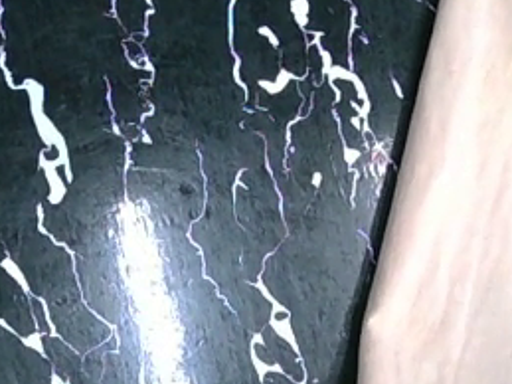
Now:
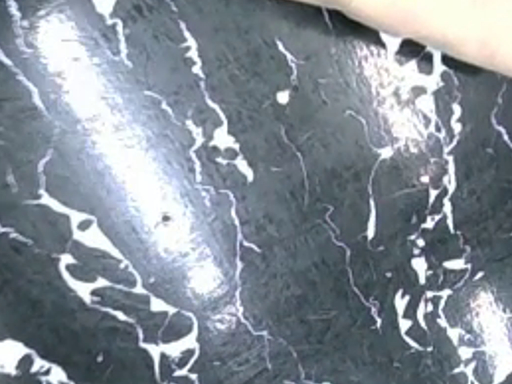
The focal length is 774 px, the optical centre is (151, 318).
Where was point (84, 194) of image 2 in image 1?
[287, 292]
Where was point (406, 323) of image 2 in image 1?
out of view
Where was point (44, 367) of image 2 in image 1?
out of view
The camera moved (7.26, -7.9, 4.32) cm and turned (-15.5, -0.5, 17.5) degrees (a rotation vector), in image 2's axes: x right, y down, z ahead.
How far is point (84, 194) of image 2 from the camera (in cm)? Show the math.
Match in image 1: (287, 292)
Lens distortion: small
Corrected for the turn = (287, 292) rotated by (15.5, 0.5, -17.5) degrees = (254, 34)
Shift in x = 254 - 84 = 170 px
Pixels from centre = 254 - 151 = 103 px
Depth = (focal length × move right - pixels from centre × move ahead) / shift = (774 × 7.26 - 103 × 4.32) / 170 = (5619.24 - 444.96) / 170 = 5174.28 / 170 = 30.4 cm
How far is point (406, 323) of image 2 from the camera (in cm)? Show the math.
Match in image 1: out of view, so can't triangulate
Depth by eye ≈ 37.4 cm
